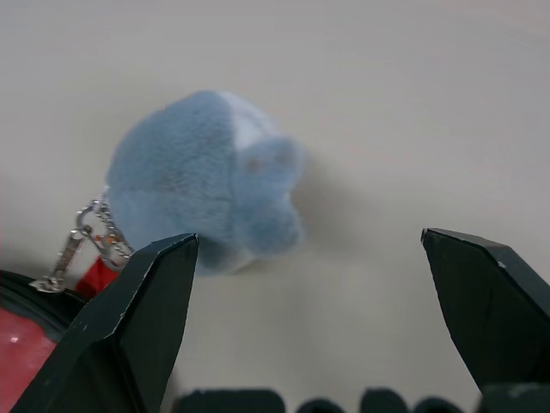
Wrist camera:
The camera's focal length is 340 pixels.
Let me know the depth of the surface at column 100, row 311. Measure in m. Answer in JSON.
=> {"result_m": 0.063}
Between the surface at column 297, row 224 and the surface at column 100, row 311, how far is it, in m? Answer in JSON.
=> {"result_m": 0.055}
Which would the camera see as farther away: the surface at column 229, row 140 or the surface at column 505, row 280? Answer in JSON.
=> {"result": "surface at column 229, row 140"}
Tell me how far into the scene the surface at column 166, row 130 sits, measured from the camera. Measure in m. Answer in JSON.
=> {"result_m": 0.111}
